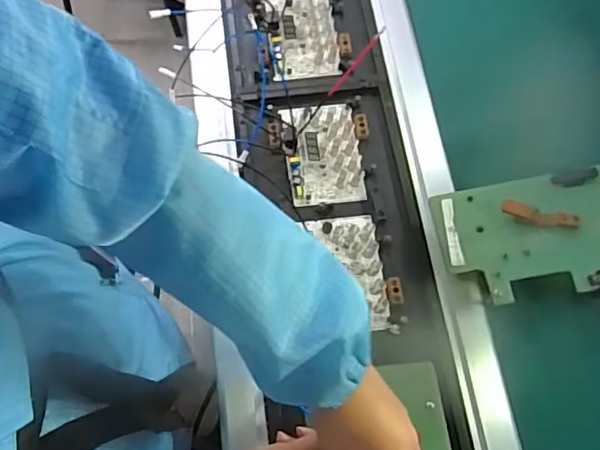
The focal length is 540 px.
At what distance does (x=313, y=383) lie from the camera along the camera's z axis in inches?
14.17

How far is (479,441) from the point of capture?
56.8cm

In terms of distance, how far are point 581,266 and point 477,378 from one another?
0.508ft

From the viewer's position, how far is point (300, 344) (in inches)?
13.48

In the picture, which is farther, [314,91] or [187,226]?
[314,91]

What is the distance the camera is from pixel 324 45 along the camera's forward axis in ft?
2.456

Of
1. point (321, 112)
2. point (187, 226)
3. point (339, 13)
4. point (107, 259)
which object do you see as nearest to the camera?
point (187, 226)

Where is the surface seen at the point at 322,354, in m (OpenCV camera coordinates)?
(0.014, 0.085, 0.356)

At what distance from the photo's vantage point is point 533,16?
0.804m

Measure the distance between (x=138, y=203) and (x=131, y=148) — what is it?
29 millimetres

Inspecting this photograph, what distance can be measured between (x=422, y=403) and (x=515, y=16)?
0.571 m

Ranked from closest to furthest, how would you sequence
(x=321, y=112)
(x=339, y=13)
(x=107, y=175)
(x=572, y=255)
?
(x=107, y=175)
(x=572, y=255)
(x=321, y=112)
(x=339, y=13)

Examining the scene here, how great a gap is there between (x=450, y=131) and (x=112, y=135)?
684 mm

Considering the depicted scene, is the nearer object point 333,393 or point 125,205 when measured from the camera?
point 125,205

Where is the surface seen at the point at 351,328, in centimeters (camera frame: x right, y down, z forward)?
(3.3, 6.9, 36.4)

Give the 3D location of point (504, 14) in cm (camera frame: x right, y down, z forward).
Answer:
(28.6, -29.8, 81.9)

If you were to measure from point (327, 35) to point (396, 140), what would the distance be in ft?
0.582

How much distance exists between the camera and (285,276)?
0.345m

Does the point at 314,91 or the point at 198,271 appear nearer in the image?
the point at 198,271

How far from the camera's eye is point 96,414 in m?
0.374

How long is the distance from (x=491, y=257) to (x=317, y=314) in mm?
313

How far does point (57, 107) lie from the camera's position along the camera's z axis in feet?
0.743

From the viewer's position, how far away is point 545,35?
0.801 m
